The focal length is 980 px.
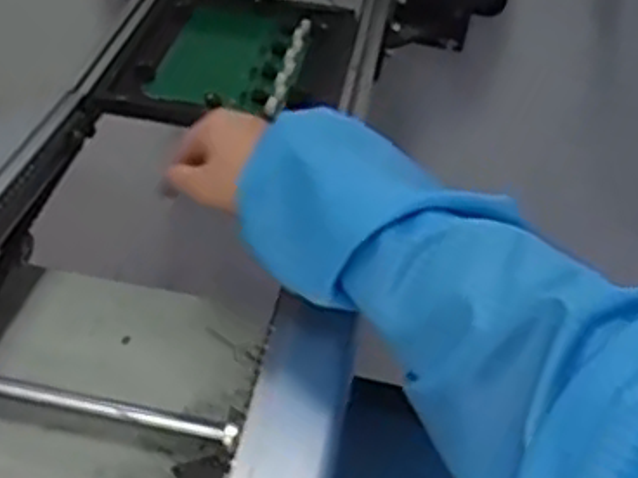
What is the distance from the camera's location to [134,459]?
60.8 centimetres

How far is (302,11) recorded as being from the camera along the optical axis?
3.165 feet

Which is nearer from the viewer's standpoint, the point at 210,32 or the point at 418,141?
the point at 210,32

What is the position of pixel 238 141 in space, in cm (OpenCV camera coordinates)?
(-4.9, -5.9, 59.0)

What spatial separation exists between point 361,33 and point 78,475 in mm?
543

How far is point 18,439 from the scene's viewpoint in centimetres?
61.7

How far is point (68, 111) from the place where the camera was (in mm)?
782

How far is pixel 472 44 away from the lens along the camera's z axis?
1.308 meters

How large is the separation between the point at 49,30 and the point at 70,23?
0.148 ft

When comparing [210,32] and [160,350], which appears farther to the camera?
[210,32]

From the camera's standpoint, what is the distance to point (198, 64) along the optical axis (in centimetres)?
85.8

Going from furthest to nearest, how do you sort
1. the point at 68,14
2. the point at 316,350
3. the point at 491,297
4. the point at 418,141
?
the point at 418,141, the point at 68,14, the point at 316,350, the point at 491,297

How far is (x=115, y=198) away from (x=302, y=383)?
0.861m

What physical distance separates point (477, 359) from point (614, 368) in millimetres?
83

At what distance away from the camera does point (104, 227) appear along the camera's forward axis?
1.357 meters

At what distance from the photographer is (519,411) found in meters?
0.447

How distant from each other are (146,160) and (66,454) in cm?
69.1

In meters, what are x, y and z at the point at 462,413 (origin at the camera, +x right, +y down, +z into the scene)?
(0.069, 0.084, 0.479)

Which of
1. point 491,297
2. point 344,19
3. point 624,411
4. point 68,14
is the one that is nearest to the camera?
point 624,411

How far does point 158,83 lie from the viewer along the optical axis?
0.839m

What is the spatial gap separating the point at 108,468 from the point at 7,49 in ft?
2.988

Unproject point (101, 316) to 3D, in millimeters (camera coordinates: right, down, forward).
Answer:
(-163, 58, 720)
